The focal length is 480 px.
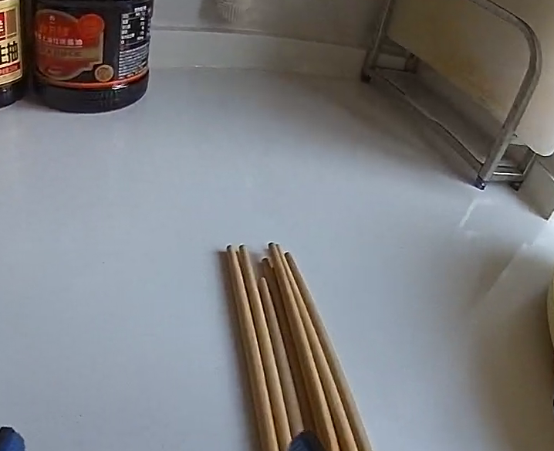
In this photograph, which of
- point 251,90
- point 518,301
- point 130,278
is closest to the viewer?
point 130,278

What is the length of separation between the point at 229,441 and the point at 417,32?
1.571ft

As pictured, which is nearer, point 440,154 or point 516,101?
point 516,101

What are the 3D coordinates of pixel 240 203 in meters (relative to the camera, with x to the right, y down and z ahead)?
(-0.024, -0.014, 0.313)

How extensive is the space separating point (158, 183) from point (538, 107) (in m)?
0.341

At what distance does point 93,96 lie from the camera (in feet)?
1.148

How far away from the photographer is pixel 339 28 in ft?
1.745

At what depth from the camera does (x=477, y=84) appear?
436mm

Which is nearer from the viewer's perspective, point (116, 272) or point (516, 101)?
point (116, 272)

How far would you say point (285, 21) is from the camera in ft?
1.633

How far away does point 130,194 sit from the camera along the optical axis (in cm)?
29.1

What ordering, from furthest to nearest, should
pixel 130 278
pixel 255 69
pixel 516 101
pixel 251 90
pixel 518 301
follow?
pixel 255 69
pixel 251 90
pixel 516 101
pixel 518 301
pixel 130 278

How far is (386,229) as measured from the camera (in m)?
0.339

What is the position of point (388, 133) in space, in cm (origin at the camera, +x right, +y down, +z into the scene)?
(11.6, -9.5, 47.2)

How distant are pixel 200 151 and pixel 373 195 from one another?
13.6cm

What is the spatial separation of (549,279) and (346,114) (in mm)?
251

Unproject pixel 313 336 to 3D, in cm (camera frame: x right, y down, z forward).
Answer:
(2.0, 5.5, 23.6)

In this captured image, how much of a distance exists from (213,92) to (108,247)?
23.5 centimetres

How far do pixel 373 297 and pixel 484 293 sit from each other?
0.104m

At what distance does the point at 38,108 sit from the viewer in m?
0.351

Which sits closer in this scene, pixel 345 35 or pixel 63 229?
pixel 63 229

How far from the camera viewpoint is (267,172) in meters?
0.350

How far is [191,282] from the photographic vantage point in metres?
0.248
